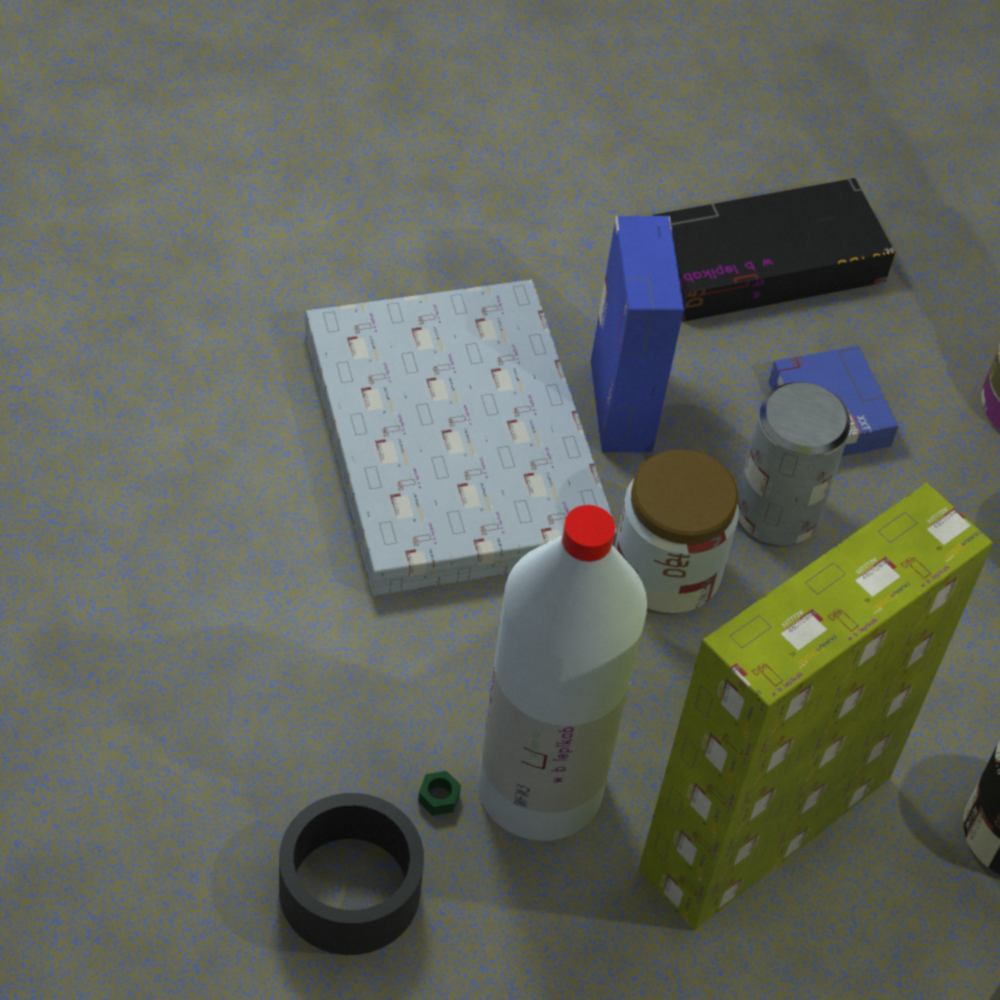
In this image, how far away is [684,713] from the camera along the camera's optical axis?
1.409 meters

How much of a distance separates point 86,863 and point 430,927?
233 millimetres

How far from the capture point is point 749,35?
2077mm

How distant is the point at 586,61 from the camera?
2.041m

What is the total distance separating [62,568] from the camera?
168.7 cm

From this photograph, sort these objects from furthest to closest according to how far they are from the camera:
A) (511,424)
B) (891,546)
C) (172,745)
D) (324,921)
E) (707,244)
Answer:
(707,244) > (511,424) > (172,745) > (324,921) > (891,546)

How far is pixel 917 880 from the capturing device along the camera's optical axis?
1.594m

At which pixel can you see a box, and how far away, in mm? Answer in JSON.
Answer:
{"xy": [636, 333], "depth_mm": 1674}

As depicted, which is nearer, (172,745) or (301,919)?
(301,919)

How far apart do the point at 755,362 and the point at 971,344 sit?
181 millimetres

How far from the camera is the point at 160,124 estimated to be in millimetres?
1955

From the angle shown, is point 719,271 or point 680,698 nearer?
point 680,698

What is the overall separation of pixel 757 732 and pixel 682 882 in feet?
0.726

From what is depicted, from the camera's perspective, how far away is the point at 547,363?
1794 mm

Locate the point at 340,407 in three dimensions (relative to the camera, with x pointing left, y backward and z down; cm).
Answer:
(12.0, -175.2, -7.0)

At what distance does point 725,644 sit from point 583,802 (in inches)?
10.17

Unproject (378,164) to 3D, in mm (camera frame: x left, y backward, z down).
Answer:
(102, -1948, -281)

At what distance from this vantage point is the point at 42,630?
165.5 centimetres
